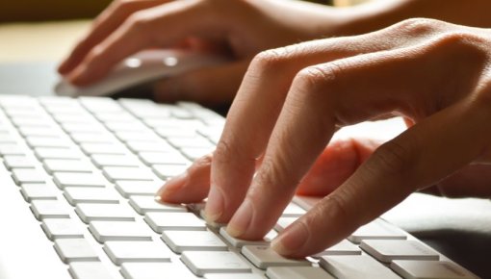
For this image, determine the depth of the computer mouse located at (141, 71). Use inches. Answer in a sentence. From where the picture was taken, the computer mouse located at (141, 71) is about 34.5 in away.
What's the physical length of the computer mouse located at (141, 71) in inches? Answer in a sentence. At its longest, the computer mouse located at (141, 71) measures roughly 4.1 in.
